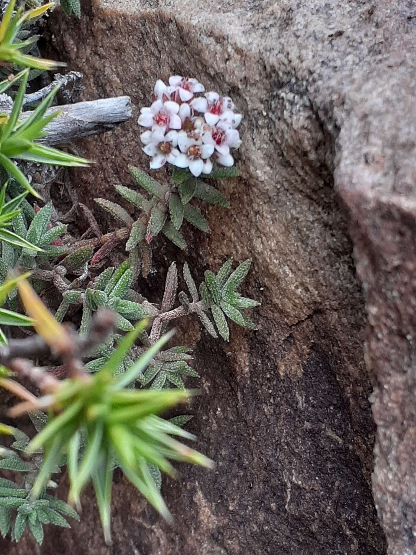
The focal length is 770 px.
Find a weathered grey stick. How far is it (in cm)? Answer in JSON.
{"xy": [85, 119], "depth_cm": 17.1}
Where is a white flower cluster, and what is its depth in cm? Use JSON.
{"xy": [189, 126], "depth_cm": 16.3}
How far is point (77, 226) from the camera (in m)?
0.199
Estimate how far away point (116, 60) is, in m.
0.191
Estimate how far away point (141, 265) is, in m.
0.180
